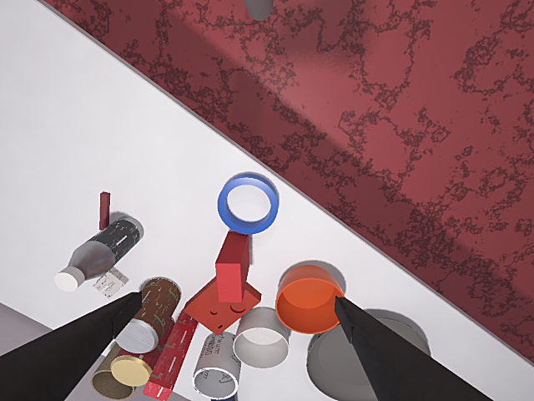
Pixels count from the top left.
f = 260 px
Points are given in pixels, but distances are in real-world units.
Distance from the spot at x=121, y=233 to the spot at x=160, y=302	13.9 cm
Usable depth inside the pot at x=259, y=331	4.9 cm
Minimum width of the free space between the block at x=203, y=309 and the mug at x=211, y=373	0.9 cm
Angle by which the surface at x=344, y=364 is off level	0°
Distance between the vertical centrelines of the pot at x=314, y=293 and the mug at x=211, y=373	23.8 cm
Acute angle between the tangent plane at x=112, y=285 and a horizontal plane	0°
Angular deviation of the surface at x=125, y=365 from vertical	90°
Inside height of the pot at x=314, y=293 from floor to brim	4.9 cm
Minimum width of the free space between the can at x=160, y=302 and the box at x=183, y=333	1.6 cm
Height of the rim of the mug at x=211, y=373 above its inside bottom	7.7 cm
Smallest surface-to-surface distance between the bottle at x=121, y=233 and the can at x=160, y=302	8.2 cm
